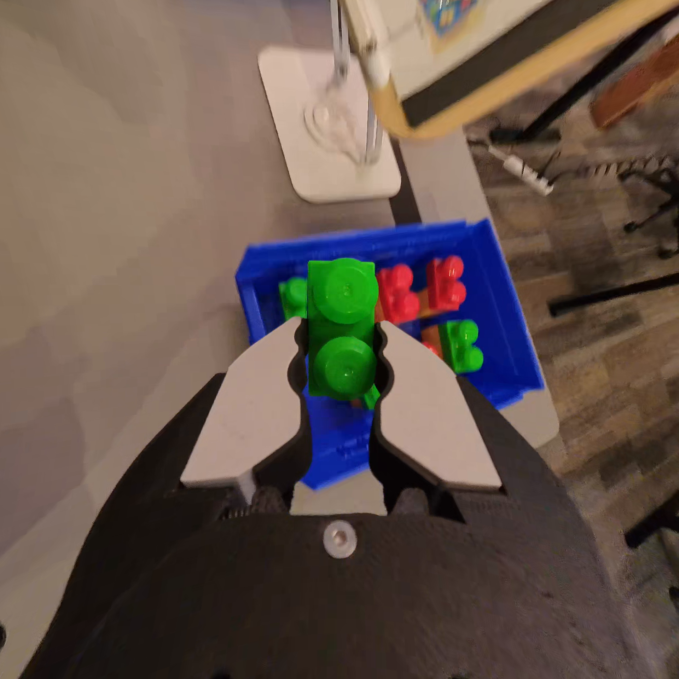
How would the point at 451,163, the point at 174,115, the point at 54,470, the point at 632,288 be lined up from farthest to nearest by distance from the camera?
1. the point at 632,288
2. the point at 451,163
3. the point at 174,115
4. the point at 54,470

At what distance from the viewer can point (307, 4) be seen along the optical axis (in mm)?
429

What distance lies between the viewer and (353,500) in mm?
340

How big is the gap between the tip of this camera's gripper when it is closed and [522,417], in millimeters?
425

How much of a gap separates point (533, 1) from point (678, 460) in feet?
8.678

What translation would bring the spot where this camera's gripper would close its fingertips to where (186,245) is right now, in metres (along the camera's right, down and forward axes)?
(-0.175, -0.100, 0.180)

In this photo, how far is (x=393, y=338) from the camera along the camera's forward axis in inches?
4.41

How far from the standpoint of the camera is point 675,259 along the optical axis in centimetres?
204.0

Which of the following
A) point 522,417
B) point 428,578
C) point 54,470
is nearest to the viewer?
point 428,578

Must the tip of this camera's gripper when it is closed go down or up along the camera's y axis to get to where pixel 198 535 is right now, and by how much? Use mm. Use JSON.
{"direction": "down", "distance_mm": 42}

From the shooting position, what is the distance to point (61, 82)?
31.0 cm

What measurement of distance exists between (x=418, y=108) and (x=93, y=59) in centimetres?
38.0

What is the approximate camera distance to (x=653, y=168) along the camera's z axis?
2132 millimetres

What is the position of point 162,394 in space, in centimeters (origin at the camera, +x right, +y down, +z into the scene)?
(-18.4, 5.7, 29.6)

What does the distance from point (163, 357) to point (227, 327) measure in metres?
0.070

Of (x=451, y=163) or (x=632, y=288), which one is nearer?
(x=451, y=163)

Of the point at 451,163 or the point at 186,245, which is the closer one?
the point at 186,245

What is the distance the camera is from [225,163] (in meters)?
0.354

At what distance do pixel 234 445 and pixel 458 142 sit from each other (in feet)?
1.945

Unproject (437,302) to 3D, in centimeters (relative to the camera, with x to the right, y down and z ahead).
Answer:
(12.0, -4.5, 34.9)

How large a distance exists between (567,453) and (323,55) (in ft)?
6.160

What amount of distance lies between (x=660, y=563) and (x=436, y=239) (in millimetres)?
2441

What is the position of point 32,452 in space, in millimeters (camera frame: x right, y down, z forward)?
(-277, 102, 257)

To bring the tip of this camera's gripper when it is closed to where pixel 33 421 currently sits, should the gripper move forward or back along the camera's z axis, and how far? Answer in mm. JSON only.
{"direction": "forward", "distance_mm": 116}

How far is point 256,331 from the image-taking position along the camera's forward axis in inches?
11.16

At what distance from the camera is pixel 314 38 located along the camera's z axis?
1.391ft
